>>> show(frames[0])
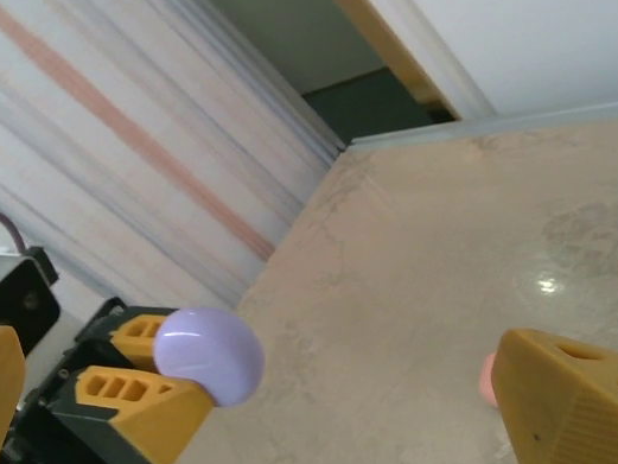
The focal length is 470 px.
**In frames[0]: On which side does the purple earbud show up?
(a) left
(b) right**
(a) left

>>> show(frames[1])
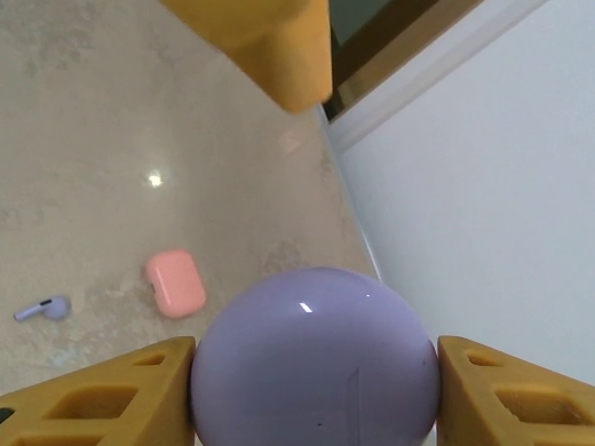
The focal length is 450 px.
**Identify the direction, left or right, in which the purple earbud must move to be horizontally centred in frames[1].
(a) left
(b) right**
(b) right

